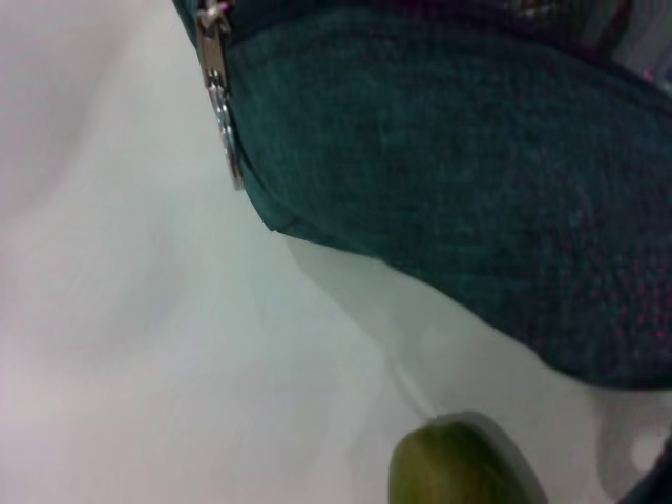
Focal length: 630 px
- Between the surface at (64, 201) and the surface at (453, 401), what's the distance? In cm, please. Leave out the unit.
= 17
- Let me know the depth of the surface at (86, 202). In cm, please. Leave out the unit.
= 26
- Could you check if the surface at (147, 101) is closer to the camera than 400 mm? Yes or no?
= Yes.
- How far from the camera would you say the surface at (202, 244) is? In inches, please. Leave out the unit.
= 10
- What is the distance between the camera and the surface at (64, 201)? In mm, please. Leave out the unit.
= 257
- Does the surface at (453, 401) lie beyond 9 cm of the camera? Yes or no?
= Yes.
